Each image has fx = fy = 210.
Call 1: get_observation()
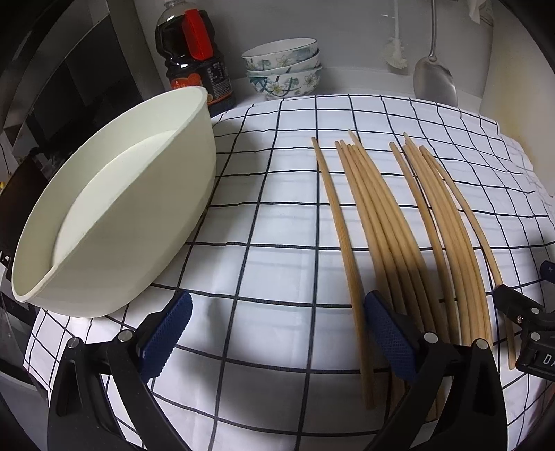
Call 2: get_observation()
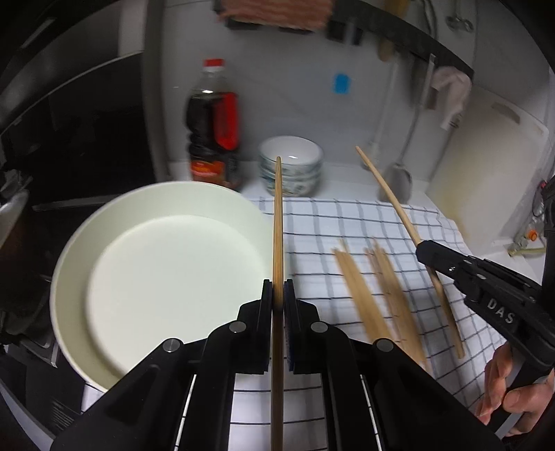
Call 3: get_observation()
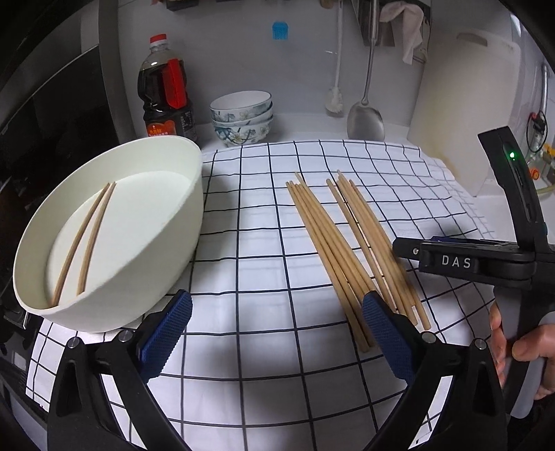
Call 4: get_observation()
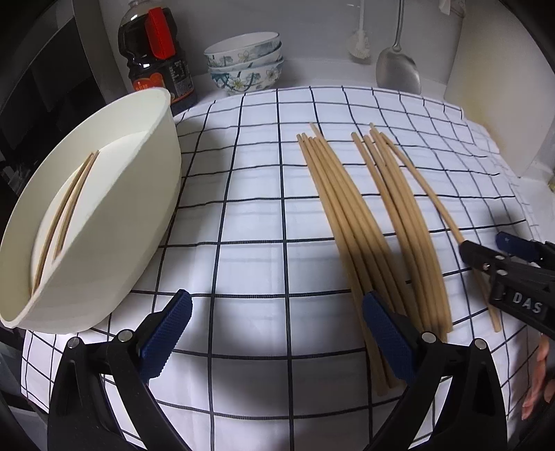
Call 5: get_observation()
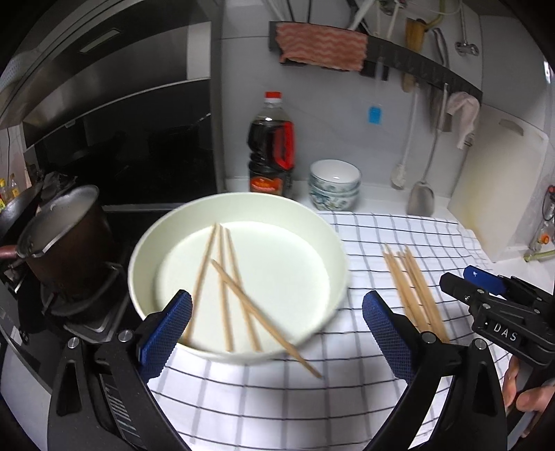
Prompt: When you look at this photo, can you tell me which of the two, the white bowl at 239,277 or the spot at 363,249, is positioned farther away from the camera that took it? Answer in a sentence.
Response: Depth comparison of the white bowl at 239,277 and the spot at 363,249: the farther is the spot at 363,249.

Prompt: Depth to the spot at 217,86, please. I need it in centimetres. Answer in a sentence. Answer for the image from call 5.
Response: The z-distance from the camera to the spot at 217,86 is 36.9 cm.

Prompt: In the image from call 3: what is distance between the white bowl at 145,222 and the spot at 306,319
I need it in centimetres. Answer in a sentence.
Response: The white bowl at 145,222 and the spot at 306,319 sit about 20.8 cm from each other.

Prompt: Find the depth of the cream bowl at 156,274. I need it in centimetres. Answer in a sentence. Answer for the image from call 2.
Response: The camera depth at the cream bowl at 156,274 is 24.0 cm.

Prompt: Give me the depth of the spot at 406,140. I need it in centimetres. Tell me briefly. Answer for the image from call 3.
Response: The depth of the spot at 406,140 is 49.1 cm.

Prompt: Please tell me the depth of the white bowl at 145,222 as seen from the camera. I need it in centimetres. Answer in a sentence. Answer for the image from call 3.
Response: As far as I can tell, the white bowl at 145,222 is 22.0 cm from the camera.

